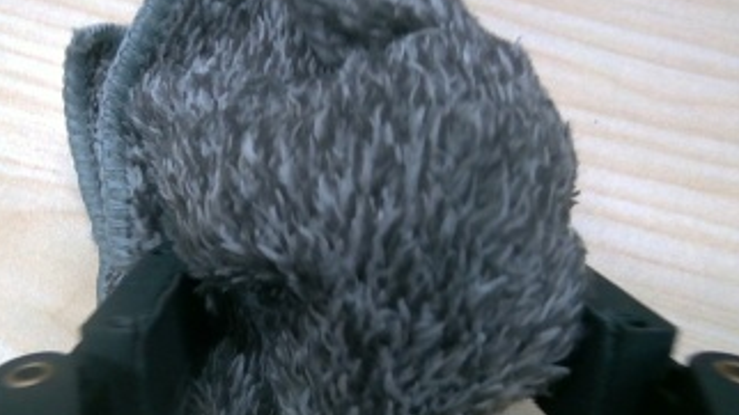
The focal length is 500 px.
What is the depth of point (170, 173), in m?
0.077
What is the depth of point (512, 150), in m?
0.068
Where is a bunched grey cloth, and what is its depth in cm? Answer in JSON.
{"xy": [352, 214], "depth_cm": 6.6}
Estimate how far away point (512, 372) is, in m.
0.069
